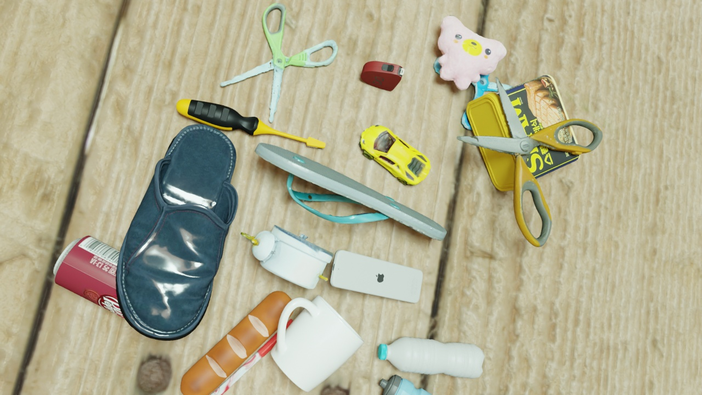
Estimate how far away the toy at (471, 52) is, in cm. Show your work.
Edge pixels: (441, 21), (504, 57)
Actual span parallel to the image plane ≈ 10.2 cm
Span in the image = √((504 - 441)² + (57 - 21)²) = 73 px
Focal length ≈ 500 px
Distance = focal length · actual span / span in the image = 500 · 10.2 / 73 = 69.9 cm
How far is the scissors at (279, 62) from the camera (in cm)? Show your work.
Edge pixels: (327, 40), (269, 122)
Actual span parallel to the image plane ≈ 13.7 cm
Span in the image = √((327 - 269)² + (122 - 40)²) = 100 px
Distance = focal length · actual span / span in the image = 500 · 13.7 / 100 = 68.5 cm
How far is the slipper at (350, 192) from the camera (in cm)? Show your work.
Edge pixels: (256, 147), (446, 232)
Actual span parallel to the image plane ≈ 26.7 cm
Span in the image = √((446 - 256)² + (232 - 147)²) = 208 px
Distance = focal length · actual span / span in the image = 500 · 26.7 / 208 = 64.2 cm
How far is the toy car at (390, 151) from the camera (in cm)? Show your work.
Edge pixels: (361, 132), (425, 178)
Actual span parallel to the image plane ≈ 10.7 cm
Span in the image = √((425 - 361)² + (178 - 132)²) = 79 px
Distance = focal length · actual span / span in the image = 500 · 10.7 / 79 = 67.7 cm
